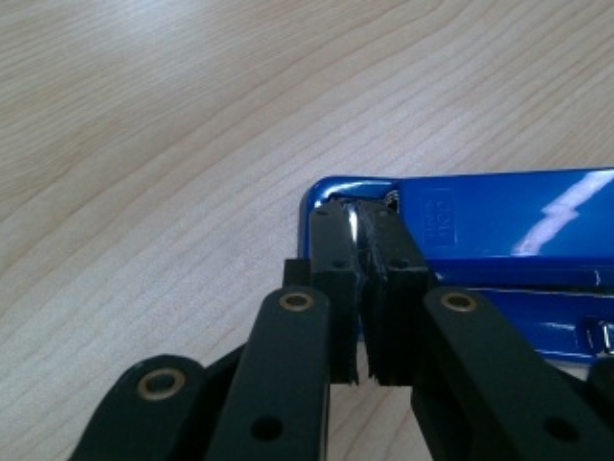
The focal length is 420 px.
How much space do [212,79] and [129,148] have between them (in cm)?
4.0

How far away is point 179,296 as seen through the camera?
12.7 cm

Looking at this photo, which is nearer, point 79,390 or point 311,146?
point 79,390

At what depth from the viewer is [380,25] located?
171 millimetres

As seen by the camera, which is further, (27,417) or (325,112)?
(325,112)

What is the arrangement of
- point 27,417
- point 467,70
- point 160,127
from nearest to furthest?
point 27,417 → point 160,127 → point 467,70

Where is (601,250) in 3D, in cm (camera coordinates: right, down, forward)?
(6.3, 0.4, 8.8)

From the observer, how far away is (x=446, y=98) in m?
0.161

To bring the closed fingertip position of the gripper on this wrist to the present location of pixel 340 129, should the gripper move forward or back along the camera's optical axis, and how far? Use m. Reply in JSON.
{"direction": "forward", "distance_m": 0.041}

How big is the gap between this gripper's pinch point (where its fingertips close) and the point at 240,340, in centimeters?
4.5

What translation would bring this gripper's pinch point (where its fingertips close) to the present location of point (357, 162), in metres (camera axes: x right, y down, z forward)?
(0.008, -0.026, 0.036)

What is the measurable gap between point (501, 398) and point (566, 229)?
0.170ft

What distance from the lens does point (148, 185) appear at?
13.9cm

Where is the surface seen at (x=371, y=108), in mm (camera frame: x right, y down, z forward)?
(24, -46, 156)

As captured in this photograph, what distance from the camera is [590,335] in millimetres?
104

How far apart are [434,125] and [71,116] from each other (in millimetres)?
131

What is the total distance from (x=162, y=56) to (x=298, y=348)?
0.138 metres

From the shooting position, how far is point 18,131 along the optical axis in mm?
142

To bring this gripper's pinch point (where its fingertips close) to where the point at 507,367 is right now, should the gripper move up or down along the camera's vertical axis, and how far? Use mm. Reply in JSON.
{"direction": "down", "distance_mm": 17}

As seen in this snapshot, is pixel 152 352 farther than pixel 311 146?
No

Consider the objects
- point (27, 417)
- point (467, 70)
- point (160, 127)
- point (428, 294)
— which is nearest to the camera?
point (428, 294)

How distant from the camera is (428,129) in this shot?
0.155m

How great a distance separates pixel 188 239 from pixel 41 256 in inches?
1.76

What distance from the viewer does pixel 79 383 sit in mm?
117

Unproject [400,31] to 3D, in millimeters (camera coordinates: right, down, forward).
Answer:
(38, -82, 171)

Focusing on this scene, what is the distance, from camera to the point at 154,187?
0.455ft

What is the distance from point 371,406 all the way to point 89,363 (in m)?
0.082
